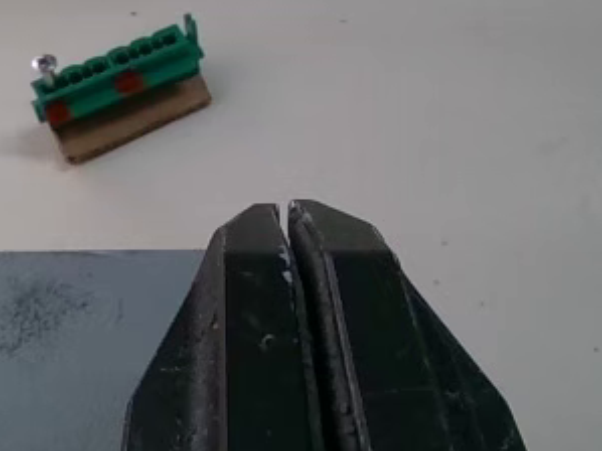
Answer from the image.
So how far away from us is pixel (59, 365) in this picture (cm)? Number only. 12.1
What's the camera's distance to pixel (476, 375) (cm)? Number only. 7.0
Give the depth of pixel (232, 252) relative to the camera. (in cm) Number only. 7.7
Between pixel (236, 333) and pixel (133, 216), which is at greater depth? pixel (133, 216)
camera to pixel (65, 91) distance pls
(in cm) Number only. 19.9
